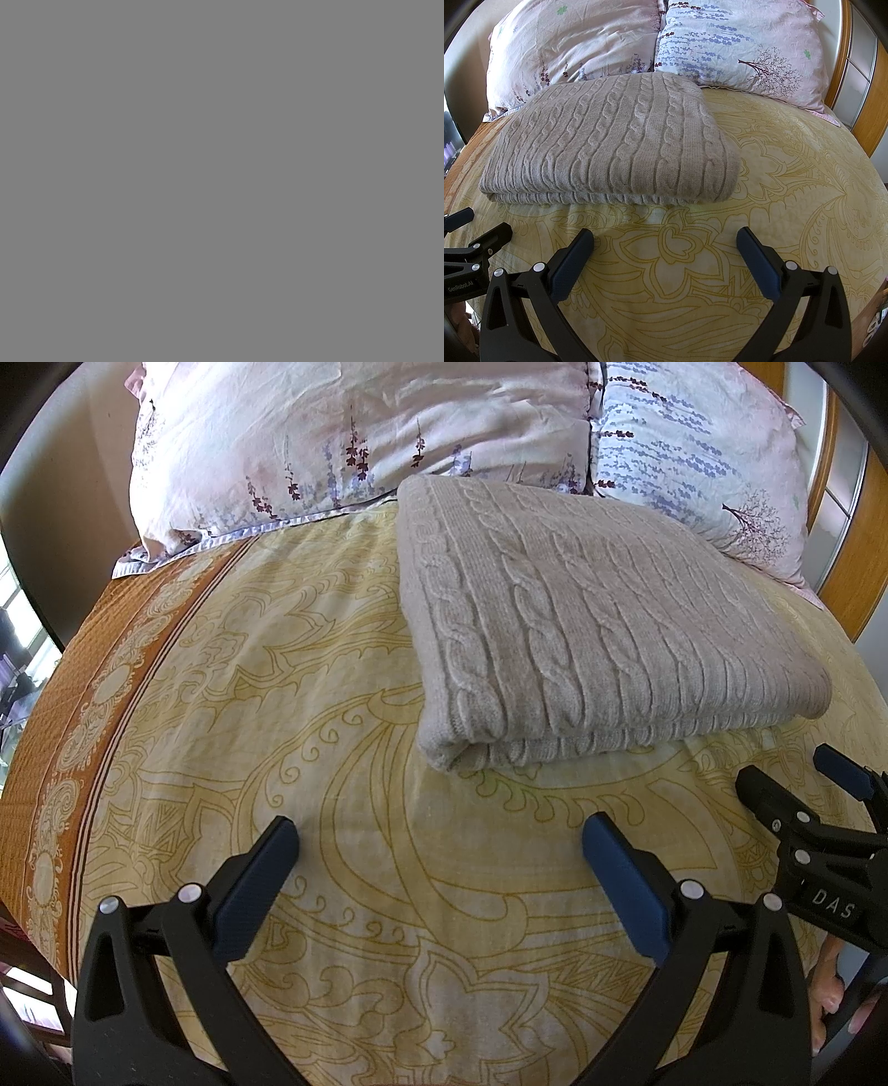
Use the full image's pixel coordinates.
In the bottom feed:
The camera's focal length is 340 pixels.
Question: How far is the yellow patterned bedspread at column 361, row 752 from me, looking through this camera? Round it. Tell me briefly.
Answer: The range from the camera to the yellow patterned bedspread at column 361, row 752 is 13cm.

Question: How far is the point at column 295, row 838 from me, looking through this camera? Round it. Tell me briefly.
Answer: The range from the camera to the point at column 295, row 838 is 11cm.

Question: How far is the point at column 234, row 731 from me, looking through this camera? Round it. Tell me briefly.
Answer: The range from the camera to the point at column 234, row 731 is 14cm.

